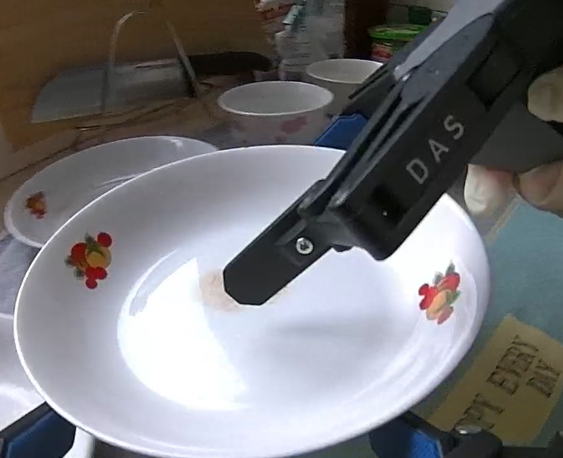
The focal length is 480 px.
How far does the camera sit from the mat at (511,368)?
around 22.2 cm
I want to know how far the mat at (511,368) is from the point at (140,108).
around 42.6 cm
From the camera, how far is the point at (421,286)?
around 16.1 cm
Checking: how far is the point at (8,131) from the point at (25,311)?
around 30.3 cm
What is the Euclidean distance between the point at (520,166) and the point at (421,286)?
around 5.5 cm
Estimate how far from the lens the point at (140,108) is.
around 48.5 cm
Depth-wise, the point at (25,311) or the point at (33,451): which comes first?
the point at (33,451)
